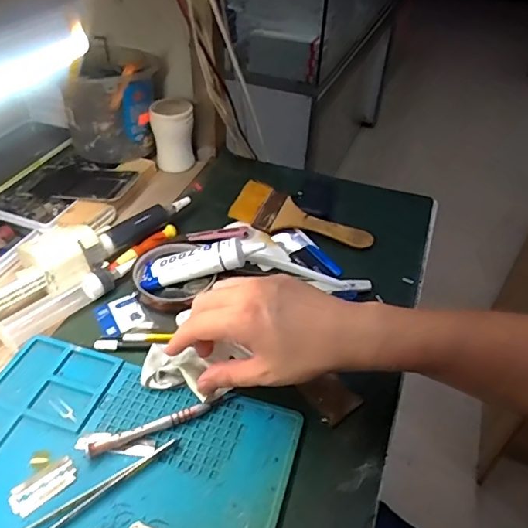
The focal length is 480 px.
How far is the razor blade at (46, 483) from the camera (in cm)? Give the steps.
Opposite edges: (11, 509), (73, 463)
True size across the view ~ 5.3 cm
Size in pixels = sqrt((73 - 11)**2 + (509 - 463)**2) = 77 px
Depth = focal length * true size / size in pixels = 480 * 5.3 / 77 = 33.0 cm
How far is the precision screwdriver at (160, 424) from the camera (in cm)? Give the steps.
Opposite edges: (86, 452), (216, 404)
True size across the view ~ 10.5 cm
Size in pixels = sqrt((216 - 86)**2 + (452 - 404)**2) = 139 px
Depth = focal length * true size / size in pixels = 480 * 10.5 / 139 = 36.3 cm
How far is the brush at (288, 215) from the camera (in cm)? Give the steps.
Opposite edges: (238, 194), (370, 247)
True size across the view ~ 16.4 cm
Size in pixels = sqrt((370 - 238)**2 + (247 - 194)**2) = 142 px
Depth = focal length * true size / size in pixels = 480 * 16.4 / 142 = 55.4 cm
